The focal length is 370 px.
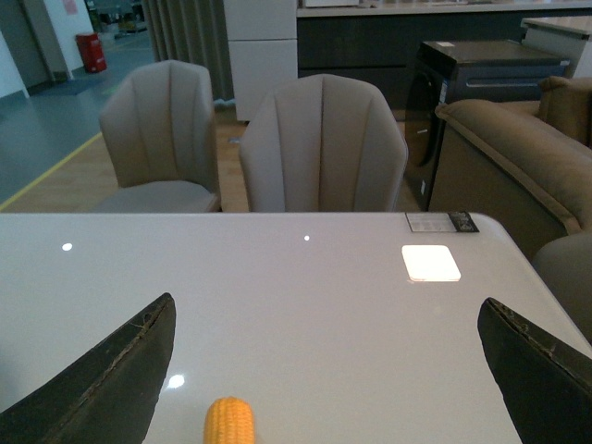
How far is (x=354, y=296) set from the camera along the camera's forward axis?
60.8 centimetres

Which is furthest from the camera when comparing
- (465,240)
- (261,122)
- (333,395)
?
(261,122)

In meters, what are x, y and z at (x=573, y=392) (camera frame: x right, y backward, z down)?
(0.053, -0.070, 0.032)

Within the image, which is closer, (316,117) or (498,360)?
(498,360)

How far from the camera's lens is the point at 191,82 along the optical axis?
1189 millimetres

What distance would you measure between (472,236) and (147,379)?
2.538 feet

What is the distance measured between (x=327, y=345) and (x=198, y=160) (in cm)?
97.8

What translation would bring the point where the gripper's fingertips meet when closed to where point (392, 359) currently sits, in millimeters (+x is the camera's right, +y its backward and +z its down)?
(124, -401, 159)

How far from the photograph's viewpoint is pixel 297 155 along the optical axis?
1026mm

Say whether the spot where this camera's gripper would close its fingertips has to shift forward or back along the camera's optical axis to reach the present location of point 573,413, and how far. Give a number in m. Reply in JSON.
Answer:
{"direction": "back", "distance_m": 0.030}

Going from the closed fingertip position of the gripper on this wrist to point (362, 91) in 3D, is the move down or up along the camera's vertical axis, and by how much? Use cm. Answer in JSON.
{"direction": "up", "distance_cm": 38.7}

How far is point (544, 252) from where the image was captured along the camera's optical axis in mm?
671

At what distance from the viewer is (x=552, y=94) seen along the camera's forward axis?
1.409 meters

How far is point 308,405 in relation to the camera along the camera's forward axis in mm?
444

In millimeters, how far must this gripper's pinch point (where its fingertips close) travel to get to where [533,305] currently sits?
617

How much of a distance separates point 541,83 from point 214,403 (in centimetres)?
168.0

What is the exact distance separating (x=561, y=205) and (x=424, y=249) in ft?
1.819

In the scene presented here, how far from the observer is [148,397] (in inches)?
3.35

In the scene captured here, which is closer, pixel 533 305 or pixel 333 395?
pixel 333 395

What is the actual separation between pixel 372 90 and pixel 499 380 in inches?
39.31

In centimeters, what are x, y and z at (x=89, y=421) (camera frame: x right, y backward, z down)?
(-3.7, -6.5, 3.5)

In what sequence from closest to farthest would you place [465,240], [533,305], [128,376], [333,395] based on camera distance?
[128,376]
[333,395]
[533,305]
[465,240]

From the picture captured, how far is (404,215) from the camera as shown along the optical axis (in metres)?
0.835

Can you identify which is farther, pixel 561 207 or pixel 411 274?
pixel 561 207

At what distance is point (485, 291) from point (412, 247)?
0.156m

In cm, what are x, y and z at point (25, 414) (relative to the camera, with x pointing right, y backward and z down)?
(-4.5, -6.0, 3.1)

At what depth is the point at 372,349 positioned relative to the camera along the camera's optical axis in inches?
20.35
